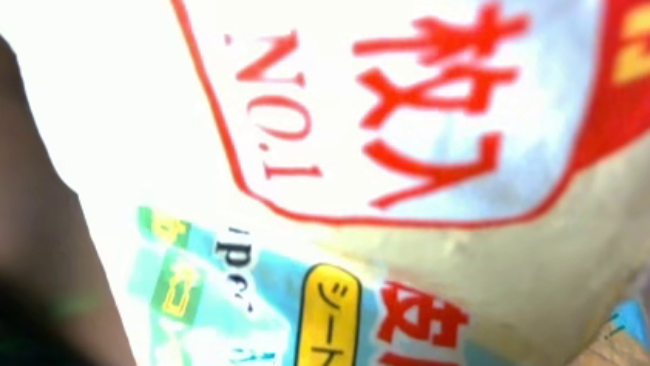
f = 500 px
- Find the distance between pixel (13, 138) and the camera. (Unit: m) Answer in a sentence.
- The camera sees pixel (13, 138) at a depth of 0.347 meters.
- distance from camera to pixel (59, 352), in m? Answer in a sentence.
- Pixel (59, 352) sits 0.360 meters from the camera.
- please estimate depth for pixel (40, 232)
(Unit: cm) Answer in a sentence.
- In camera coordinates, pixel (40, 232) has a depth of 35.2 centimeters.
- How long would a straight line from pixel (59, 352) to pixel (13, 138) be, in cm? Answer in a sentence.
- The distance separating pixel (59, 352) and pixel (13, 138) is roughly 16.4 centimeters.
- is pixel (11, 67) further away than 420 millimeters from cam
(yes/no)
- no
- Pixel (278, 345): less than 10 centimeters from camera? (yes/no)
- yes
